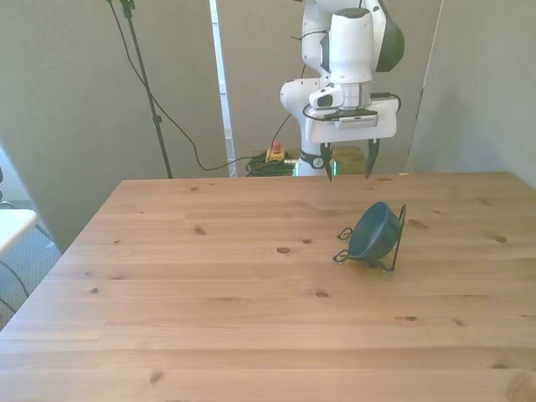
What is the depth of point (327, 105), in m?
0.68
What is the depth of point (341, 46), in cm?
62.6
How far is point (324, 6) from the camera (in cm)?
82.8
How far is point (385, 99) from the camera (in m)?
0.70
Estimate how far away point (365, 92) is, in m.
0.66
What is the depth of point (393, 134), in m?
0.72
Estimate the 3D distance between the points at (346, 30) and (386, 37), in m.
0.13
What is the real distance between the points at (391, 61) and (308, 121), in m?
0.22
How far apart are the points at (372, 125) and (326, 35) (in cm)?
21.5
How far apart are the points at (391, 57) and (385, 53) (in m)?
0.02
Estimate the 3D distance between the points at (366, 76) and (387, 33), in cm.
12.5
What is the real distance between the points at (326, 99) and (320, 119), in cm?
4.9
